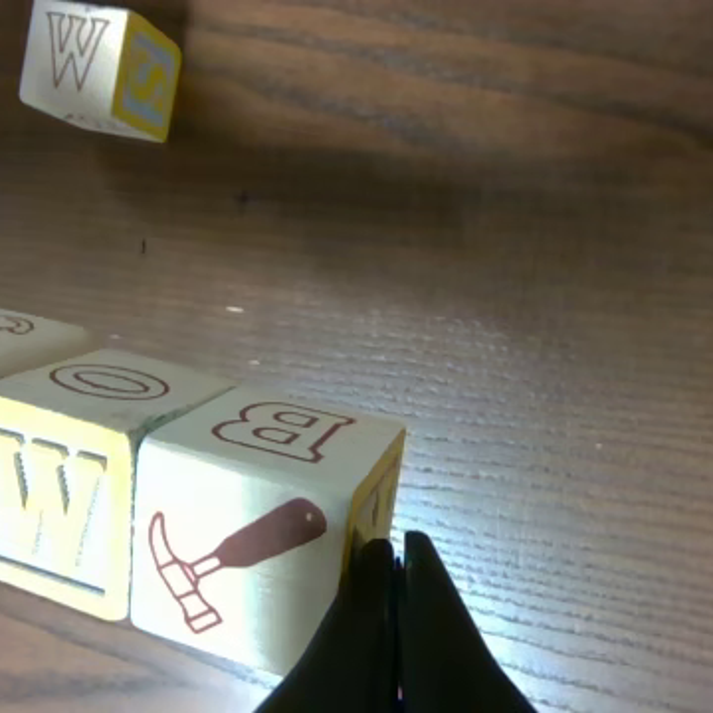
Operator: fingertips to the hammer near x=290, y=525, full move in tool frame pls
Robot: left: 1.1 centimeters, up: 1.9 centimeters, back: 0.8 centimeters
